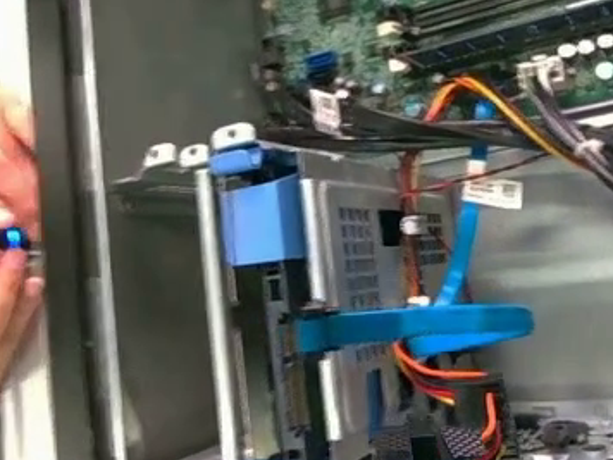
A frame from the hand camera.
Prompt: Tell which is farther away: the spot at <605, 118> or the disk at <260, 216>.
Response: When the spot at <605, 118> and the disk at <260, 216> are compared by camera distance, the farther is the spot at <605, 118>.

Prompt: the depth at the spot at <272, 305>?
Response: Along the camera's viewing axis, the spot at <272, 305> is 237 mm out.

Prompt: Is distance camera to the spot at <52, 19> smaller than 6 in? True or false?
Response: false

